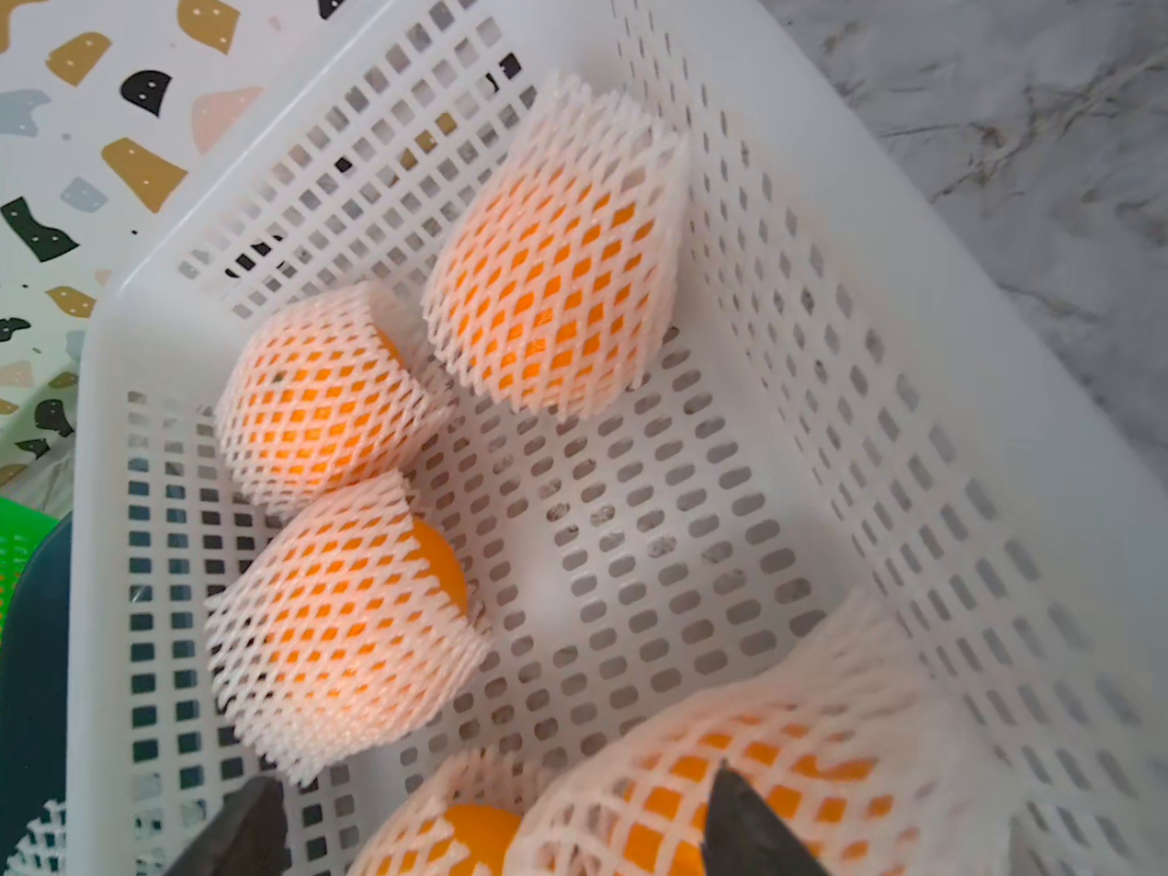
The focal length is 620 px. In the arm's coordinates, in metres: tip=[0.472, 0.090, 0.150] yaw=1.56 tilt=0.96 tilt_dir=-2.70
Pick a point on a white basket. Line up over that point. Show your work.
White basket: pixel (858, 433)
Where the gripper would land: (636, 777)
Gap right in the image: about 0.057 m
Gap up in the image: about 0.069 m
Image right, in the arm's axes = (cos(yaw), sin(yaw)) = (cos(1.56), sin(1.56)) = (0.011, 1.000)
Image up, in the arm's axes = (-sin(yaw), cos(yaw)) = (-1.000, 0.011)
Move = gap right * image right + gap up * image up = 0.057 * (0.011, 1.000) + 0.069 * (-1.000, 0.011) = (-0.068, 0.058) m
Target = tip + move = (0.472, 0.090) + (-0.068, 0.058) = (0.404, 0.148) m
Length of the move = sqrt((-0.068)^2 + 0.058^2) = 0.089 m
Already lined up (within 0.02 m)? 0.089 >= 0.02, so no
